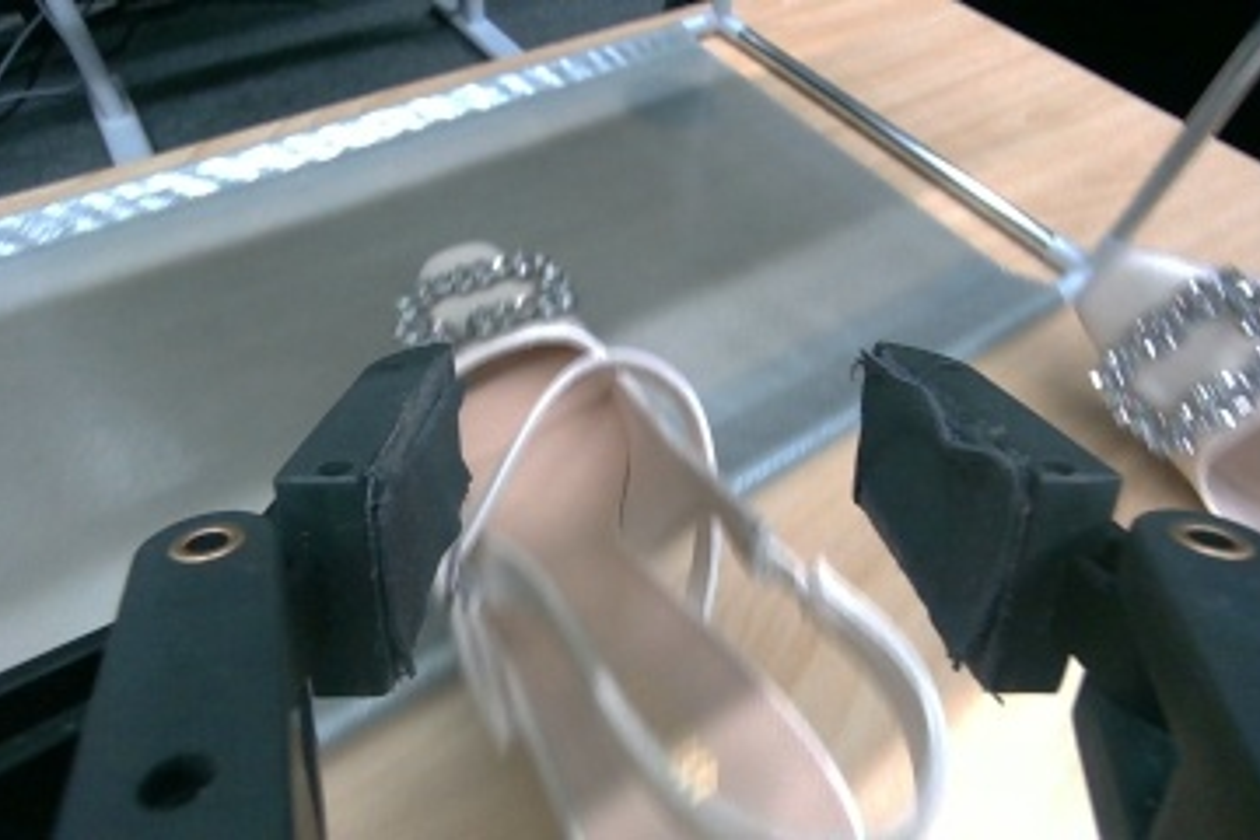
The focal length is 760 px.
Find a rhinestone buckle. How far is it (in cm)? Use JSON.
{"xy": [1223, 295], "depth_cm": 26.1}
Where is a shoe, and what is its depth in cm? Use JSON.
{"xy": [1223, 376], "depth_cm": 25.2}
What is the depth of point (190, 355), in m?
0.28
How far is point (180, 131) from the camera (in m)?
1.36
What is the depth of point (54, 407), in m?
0.26
